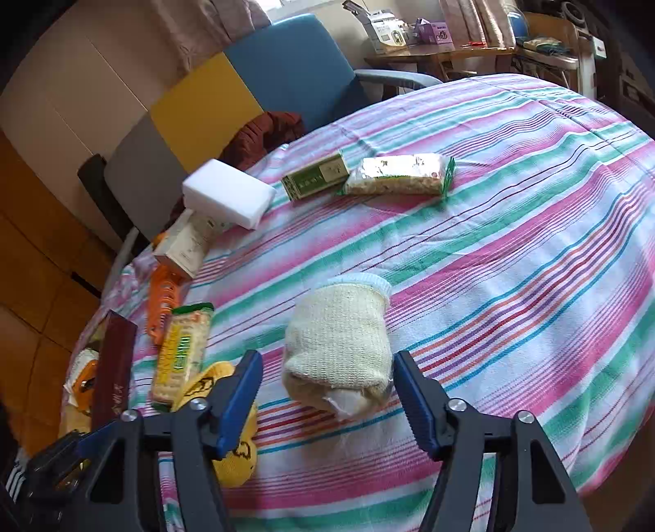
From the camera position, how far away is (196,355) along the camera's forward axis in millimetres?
187

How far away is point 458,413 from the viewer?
68mm

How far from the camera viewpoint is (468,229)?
0.520ft

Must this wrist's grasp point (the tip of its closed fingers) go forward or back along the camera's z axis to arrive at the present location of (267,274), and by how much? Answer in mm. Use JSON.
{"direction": "forward", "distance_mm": 93}

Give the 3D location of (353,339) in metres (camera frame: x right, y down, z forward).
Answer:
(0.012, 0.022, 0.107)

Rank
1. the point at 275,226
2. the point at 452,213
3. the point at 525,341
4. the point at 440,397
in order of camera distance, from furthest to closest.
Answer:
the point at 275,226 > the point at 452,213 > the point at 525,341 > the point at 440,397

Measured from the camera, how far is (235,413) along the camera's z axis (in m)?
0.078

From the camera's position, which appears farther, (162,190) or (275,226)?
(162,190)

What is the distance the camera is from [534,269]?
4.65 inches

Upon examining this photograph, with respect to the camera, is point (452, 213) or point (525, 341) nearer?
point (525, 341)

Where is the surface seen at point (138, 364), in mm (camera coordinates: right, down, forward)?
(-235, 97, 239)

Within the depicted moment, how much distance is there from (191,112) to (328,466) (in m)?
1.041

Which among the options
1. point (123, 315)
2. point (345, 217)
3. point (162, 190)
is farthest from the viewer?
point (162, 190)

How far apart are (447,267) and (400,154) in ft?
0.558

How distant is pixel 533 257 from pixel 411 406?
0.414ft

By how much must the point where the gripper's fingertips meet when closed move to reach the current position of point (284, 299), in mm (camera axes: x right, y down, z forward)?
(-34, -27, 67)

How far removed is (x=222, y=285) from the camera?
0.794 ft

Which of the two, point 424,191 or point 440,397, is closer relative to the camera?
point 440,397

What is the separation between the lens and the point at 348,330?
11.0 centimetres

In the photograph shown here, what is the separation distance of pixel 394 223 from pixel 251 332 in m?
0.144

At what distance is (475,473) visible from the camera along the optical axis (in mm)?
43

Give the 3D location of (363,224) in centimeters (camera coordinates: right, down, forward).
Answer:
(3.1, -5.3, 20.8)

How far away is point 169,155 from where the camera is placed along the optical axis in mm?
734

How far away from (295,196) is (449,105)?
0.289 metres

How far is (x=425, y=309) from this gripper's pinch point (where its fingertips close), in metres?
0.064

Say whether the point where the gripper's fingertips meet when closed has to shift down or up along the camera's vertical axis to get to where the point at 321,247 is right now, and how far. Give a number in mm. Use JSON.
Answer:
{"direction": "up", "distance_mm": 70}

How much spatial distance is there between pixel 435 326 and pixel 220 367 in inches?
5.37
